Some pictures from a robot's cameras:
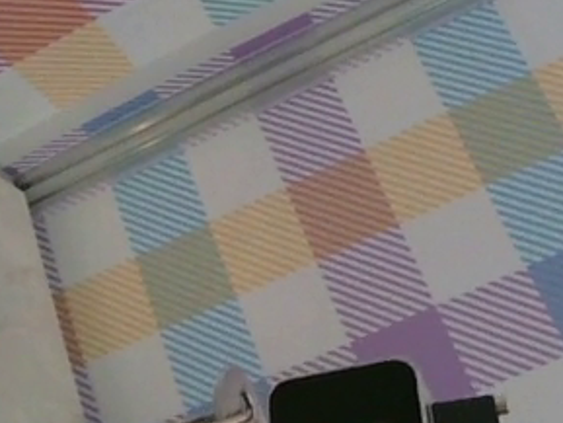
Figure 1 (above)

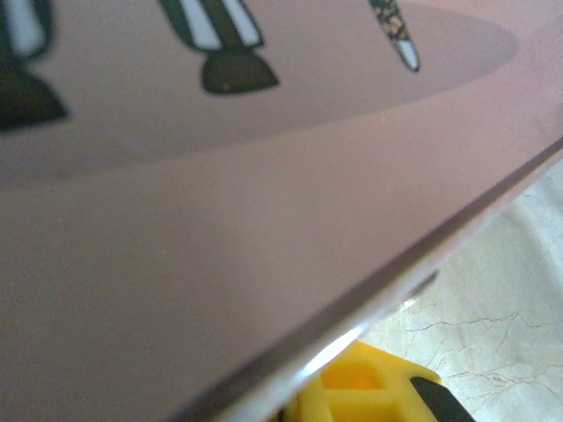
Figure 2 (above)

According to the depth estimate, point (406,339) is 0.15 meters from the camera.
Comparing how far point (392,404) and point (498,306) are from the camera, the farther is point (498,306).
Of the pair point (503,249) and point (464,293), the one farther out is point (503,249).
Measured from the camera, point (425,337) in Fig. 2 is 0.16 meters away.
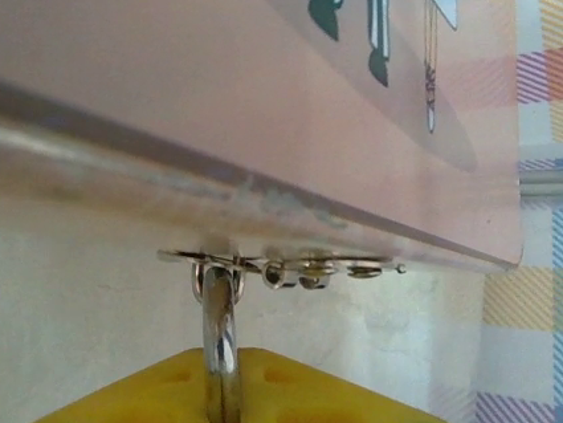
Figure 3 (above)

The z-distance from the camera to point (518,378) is 0.69 meters.
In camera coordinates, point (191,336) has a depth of 0.17 meters.
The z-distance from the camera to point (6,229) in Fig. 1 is 0.72 meters.
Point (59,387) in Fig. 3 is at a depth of 0.12 meters.
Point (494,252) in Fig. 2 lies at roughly 0.21 meters from the camera.
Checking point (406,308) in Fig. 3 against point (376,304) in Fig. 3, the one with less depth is point (376,304) in Fig. 3.
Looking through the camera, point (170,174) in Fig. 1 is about 0.83 meters away.
